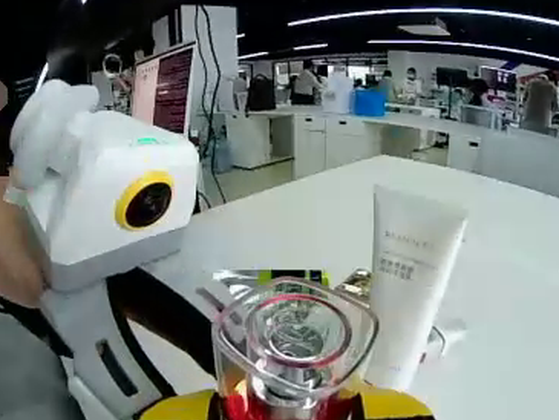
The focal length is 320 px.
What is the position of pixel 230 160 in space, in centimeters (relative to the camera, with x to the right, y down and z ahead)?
(-61.1, -62.9, 398.3)

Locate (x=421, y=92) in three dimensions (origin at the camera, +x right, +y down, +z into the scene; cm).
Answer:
(232.7, -200.8, 475.5)

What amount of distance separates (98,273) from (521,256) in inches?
23.42

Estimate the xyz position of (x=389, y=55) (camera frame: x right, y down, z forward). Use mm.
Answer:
(1890, -2759, 4990)

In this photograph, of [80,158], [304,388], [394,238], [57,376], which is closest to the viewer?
[304,388]

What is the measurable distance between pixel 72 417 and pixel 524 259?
0.668 metres

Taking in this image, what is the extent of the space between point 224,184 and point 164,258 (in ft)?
10.900

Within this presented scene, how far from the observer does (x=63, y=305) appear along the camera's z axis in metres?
0.107

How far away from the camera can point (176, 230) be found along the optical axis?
146 millimetres

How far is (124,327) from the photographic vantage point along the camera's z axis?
123 mm

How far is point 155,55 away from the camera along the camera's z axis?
707 mm

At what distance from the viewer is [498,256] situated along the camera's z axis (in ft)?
1.469

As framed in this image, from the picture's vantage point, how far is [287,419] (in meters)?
0.075

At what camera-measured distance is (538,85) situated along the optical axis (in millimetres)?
2704

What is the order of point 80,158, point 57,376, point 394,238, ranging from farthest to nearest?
point 57,376 > point 394,238 > point 80,158

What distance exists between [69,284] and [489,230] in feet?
2.168

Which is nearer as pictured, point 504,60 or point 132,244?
point 132,244

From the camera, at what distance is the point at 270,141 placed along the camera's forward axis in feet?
13.312

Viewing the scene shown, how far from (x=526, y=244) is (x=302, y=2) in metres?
5.153

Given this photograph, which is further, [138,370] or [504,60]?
[504,60]

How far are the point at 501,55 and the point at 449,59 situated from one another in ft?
3.143

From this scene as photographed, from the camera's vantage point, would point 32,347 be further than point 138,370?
Yes

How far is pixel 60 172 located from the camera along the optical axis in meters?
0.100
